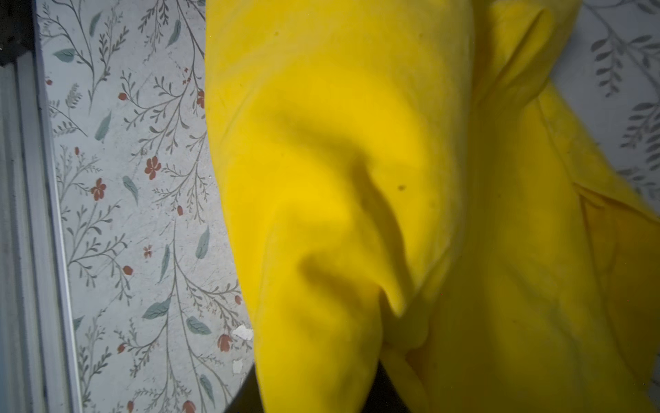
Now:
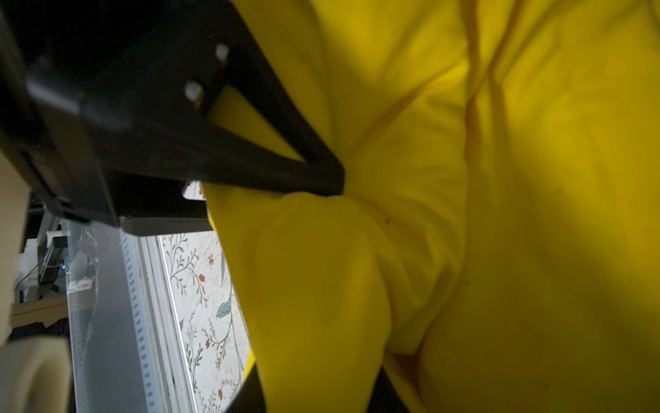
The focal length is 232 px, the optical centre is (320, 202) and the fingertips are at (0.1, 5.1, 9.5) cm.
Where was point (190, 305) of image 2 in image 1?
[100, 300]
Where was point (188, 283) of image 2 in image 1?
[101, 273]
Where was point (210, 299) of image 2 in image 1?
[136, 297]
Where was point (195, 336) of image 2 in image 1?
[101, 338]
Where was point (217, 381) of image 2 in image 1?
[128, 391]
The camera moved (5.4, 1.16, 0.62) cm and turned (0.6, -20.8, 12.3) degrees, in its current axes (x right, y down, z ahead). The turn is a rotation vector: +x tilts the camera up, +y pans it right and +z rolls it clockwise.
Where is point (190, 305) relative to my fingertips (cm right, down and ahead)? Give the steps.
In image 1: (100, 300)
Lens distortion: small
Corrected for the turn = (100, 300) rotated by (-0.6, 20.8, -12.3) degrees = (241, 311)
Disparity in x = 241 - 190 = 51 px
Pixels from centre = 241 - 320 = -79 px
Depth = (focal length · move right - pixels from centre · move ahead) / disparity = (232 · 5.4 - (-79) · 0.62) / 51 = (1252.8 - (-48.98)) / 51 = 1301.78 / 51 = 25.5 cm
Right of the camera ≈ -14.3 cm
Down from the camera ≈ 10.5 cm
From the fingertips = (right, down, depth) - fingertips = (-14.3, 10.5, 25.5) - (0.1, 5.1, 9.5) = (-14.4, 5.4, 16.0) cm
Between the fingers? no
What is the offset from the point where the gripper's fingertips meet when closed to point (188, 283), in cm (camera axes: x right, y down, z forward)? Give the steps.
In image 1: (101, 273)
Lens distortion: small
Corrected for the turn = (101, 273) rotated by (-0.6, 20.8, -12.3) degrees = (238, 289)
Disparity in x = 238 - 188 = 50 px
Pixels from centre = 238 - 320 = -82 px
Depth = (focal length · move right - pixels from centre · move ahead) / disparity = (232 · 5.4 - (-82) · 0.62) / 50 = (1252.8 - (-50.84)) / 50 = 1303.64 / 50 = 26.1 cm
Right of the camera ≈ -14.9 cm
Down from the camera ≈ 8.5 cm
From the fingertips = (right, down, depth) - fingertips = (-14.9, 8.5, 26.1) - (0.1, 5.1, 9.5) = (-15.0, 3.4, 16.6) cm
Between the fingers? no
